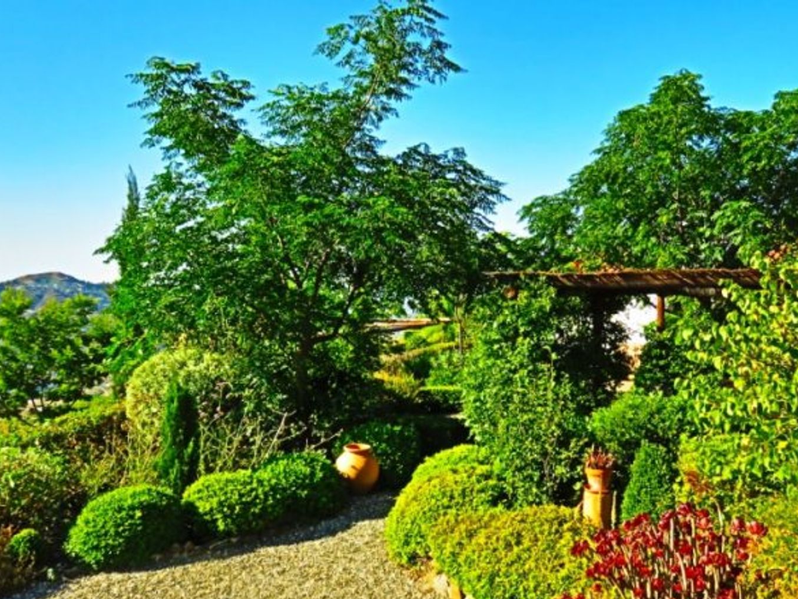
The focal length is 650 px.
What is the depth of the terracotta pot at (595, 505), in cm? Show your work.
Endpoints: (598, 490), (599, 529)
True size ≈ 33.8 cm
Apparent size = √((599 - 598)² + (529 - 490)²) = 39 px
Depth = focal length × true size / apparent size = 650 × 33.8 / 39 = 563.3 cm
